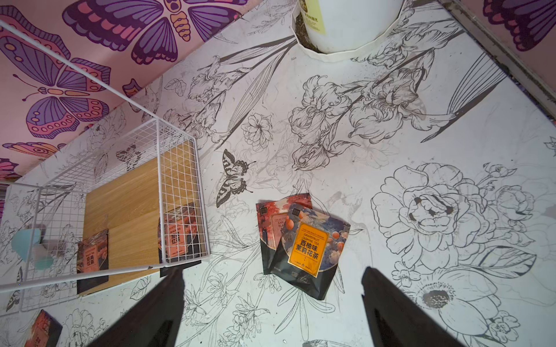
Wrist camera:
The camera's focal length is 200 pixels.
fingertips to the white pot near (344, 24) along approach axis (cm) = 23.3
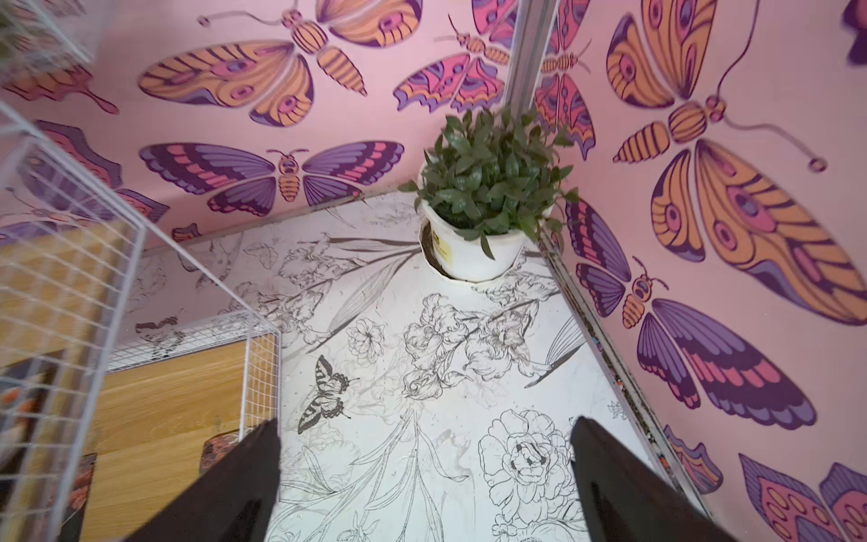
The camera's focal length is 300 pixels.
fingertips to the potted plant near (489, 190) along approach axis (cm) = 24.4
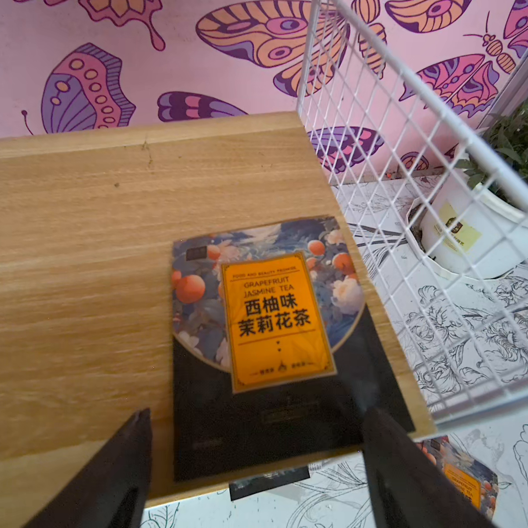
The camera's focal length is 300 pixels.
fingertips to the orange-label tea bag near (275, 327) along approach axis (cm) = 3.1
